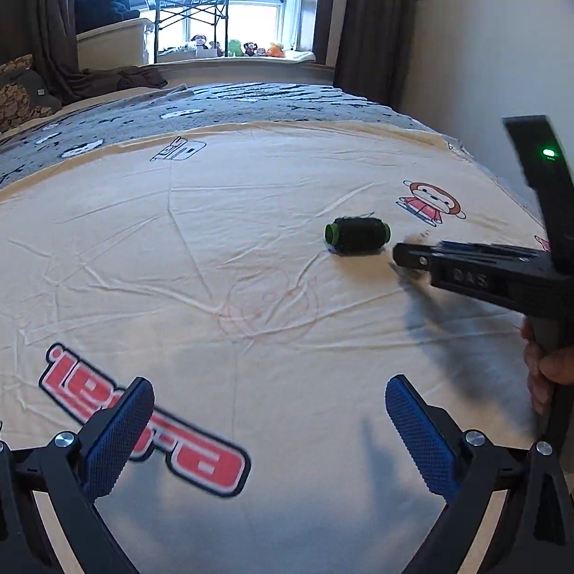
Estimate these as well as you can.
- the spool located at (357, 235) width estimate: 3.1 centimetres
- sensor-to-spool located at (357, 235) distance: 21.5 centimetres
